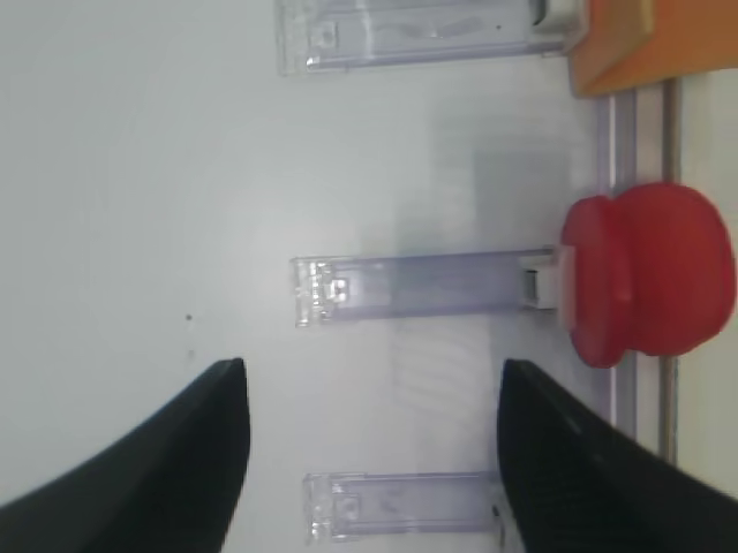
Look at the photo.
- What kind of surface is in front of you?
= It is a smooth, pale whitish-grey surface.
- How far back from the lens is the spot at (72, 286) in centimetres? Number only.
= 33.0
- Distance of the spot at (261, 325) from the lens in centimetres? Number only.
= 32.5
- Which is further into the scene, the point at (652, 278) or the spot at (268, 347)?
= spot at (268, 347)
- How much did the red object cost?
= I can't tell from the picture.
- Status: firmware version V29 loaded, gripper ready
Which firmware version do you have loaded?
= V29
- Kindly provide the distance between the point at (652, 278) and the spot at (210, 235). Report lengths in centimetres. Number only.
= 22.7
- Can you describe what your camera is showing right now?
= A pale surface with clear plastic strips running across it, a rounded red object and an orange block-like object at the right, and two dark gripper fingers at the bottom.
